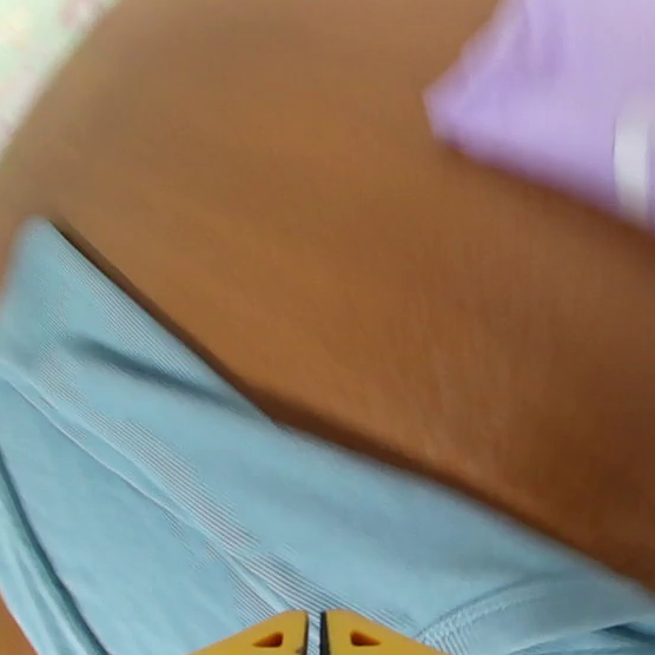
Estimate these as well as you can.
Which way should the purple garment near 653,98 be pushed to move it toward the middle of the photo, left or right?
left
If you push the purple garment near 653,98 toward the centre of the photo, on which side of it are you, right or left?
right
